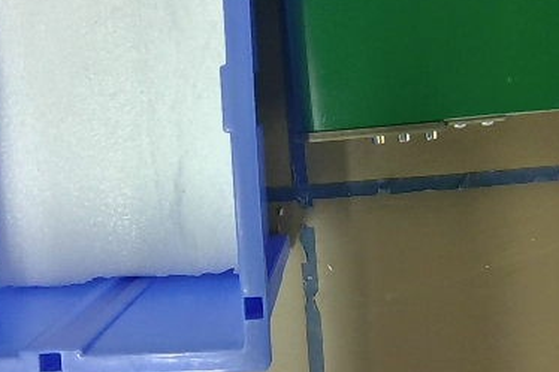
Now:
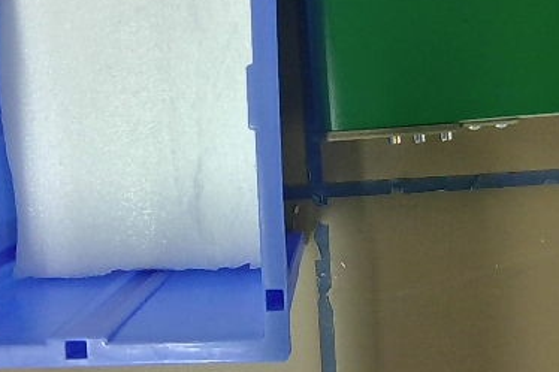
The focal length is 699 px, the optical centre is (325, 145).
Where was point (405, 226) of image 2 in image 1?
[393, 227]
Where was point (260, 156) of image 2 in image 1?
[236, 159]
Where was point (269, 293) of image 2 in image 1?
[248, 301]
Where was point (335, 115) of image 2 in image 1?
[317, 116]
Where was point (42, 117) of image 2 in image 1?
[18, 122]
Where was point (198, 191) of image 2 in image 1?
[179, 195]
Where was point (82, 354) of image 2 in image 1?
[57, 367]
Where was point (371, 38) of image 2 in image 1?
[352, 35]
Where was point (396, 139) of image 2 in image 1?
[380, 139]
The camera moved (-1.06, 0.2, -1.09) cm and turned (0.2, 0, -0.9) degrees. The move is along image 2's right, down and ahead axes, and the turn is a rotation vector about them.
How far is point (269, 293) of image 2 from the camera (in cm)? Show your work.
Same point in image 1: (248, 301)
Lens distortion: small
With the camera's turn undone = (248, 301) rotated by (-0.2, 0, 0.9) degrees = (245, 302)
Disparity in x = 245 − 269 = -24 px
Pixels from centre = 245 − 325 = -80 px
Depth = (focal length × move right − pixels from centre × move ahead) / disparity = (699 × (-1.06) − (-80) × (-1.09)) / (-24) = (-740.94 − 87.2) / (-24) = -828.14 / (-24) = 34.5 cm
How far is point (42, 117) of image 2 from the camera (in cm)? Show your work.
Same point in image 1: (18, 122)
Lens distortion: small
With the camera's turn undone = (18, 122) rotated by (-0.2, 0, 0.9) degrees = (18, 120)
Disparity in x = 18 − 42 = -24 px
Pixels from centre = 18 − 325 = -307 px
Depth = (focal length × move right − pixels from centre × move ahead) / disparity = (699 × (-1.06) − (-307) × (-1.09)) / (-24) = (-740.94 − 334.63) / (-24) = -1075.57 / (-24) = 44.8 cm
